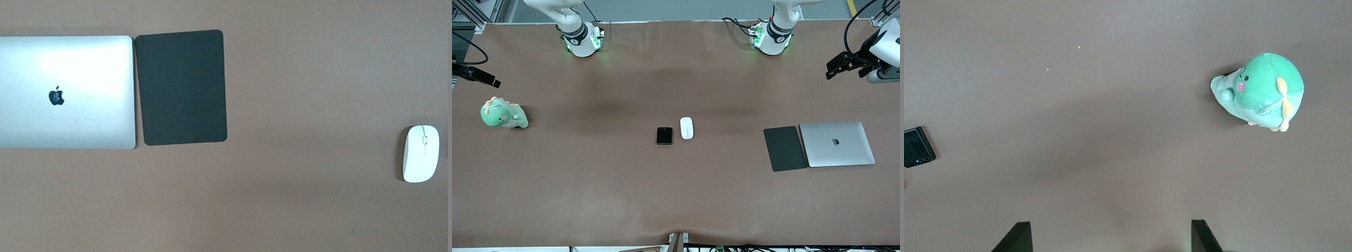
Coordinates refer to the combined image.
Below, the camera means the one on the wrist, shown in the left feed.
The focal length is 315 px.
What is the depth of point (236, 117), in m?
0.605
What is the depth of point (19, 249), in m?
0.677
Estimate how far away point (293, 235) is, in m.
0.655
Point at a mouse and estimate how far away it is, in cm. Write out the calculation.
Location: (421, 153)
Opposite edges: (418, 182), (423, 125)
Size in the image = sqrt((423 - 418)^2 + (182 - 125)^2) = 57 px
True size ≈ 11.2 cm
Distance from the camera = focal length * true size / size in the image = 315 * 11.2 / 57 = 61.9 cm
